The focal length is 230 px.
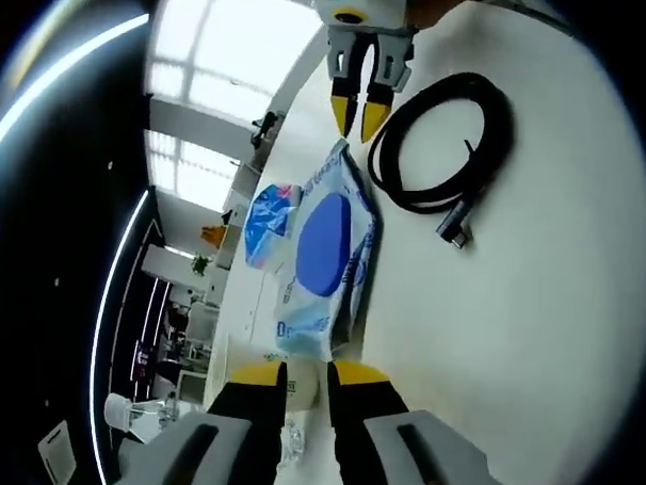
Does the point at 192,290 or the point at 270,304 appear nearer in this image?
the point at 270,304

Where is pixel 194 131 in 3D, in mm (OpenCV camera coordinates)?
(-1752, -1576, 2488)

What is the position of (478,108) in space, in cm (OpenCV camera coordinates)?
(12.0, -10.5, 11.9)

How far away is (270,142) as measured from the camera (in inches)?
86.90

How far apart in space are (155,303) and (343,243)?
5221mm

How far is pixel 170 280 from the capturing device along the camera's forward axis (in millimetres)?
4008

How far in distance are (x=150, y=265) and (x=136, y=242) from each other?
0.643 metres

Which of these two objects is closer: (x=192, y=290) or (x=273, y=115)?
(x=273, y=115)

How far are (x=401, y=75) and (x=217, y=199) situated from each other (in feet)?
13.652

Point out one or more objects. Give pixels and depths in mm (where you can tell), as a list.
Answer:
- white table (530, 306)
- small tissue packet (269, 221): 339 mm
- wipes pack (333, 253): 205 mm

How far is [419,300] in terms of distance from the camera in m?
0.126

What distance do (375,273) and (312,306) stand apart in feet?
0.230

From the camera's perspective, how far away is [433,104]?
0.160m

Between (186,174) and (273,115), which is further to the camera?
(186,174)

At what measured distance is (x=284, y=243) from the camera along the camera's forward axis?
0.326 m

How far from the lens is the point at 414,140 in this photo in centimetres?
17.7

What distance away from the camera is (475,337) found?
0.086 meters

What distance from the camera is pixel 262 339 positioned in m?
0.323
